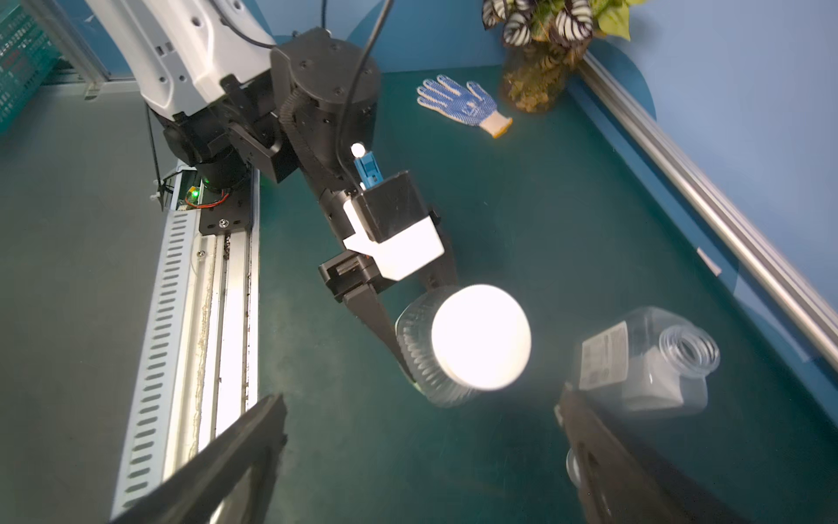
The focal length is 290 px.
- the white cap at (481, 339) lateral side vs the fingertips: right
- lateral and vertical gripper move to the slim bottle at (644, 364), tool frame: right 20.4 cm, then down 12.8 cm
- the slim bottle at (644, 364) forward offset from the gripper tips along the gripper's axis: 13.9 cm
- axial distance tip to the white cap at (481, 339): 2.5 cm
